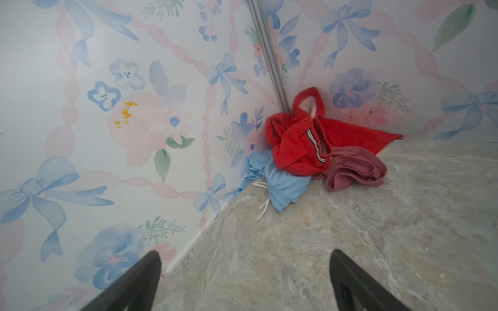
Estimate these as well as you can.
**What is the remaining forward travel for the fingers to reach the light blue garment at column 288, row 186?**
37.0 centimetres.

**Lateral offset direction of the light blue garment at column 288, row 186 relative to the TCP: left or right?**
Right.

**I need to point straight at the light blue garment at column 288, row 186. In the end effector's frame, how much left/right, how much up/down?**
13.3 centimetres to the right, then 21.4 centimetres down.

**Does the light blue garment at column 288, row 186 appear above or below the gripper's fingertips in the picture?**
Above.

